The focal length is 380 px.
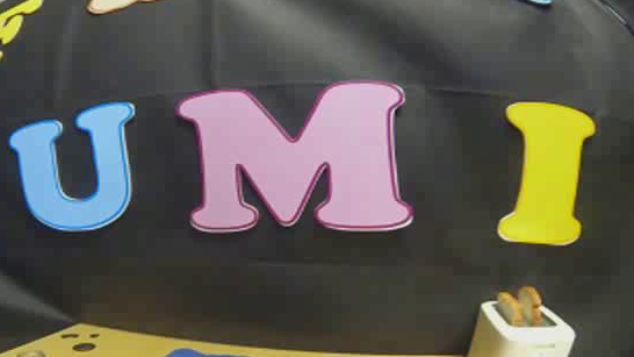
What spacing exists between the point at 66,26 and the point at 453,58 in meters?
0.778

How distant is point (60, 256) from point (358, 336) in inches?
26.24

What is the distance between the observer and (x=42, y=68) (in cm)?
64.5

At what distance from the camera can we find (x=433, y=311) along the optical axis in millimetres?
616

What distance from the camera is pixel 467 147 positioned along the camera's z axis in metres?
0.586

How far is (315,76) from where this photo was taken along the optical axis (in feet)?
1.986

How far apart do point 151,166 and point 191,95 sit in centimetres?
16.5

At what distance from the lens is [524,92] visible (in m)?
0.566

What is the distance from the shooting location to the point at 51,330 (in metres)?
0.678

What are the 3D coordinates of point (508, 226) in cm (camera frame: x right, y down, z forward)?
(33.5, 7.2, 58.3)

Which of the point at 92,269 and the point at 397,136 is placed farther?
the point at 92,269

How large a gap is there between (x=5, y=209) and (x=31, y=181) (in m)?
0.140

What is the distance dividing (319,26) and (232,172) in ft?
1.084

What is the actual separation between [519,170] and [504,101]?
0.427 feet

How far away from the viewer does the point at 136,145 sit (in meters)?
0.633

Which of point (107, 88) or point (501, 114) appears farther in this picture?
point (107, 88)

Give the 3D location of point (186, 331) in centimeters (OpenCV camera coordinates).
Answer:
(-26.4, 35.6, 66.8)

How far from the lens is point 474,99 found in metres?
0.581

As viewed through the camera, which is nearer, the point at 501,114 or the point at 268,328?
the point at 501,114

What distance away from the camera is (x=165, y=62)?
62.5cm

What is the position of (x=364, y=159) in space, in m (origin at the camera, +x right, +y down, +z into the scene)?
(0.077, -0.036, 0.602)
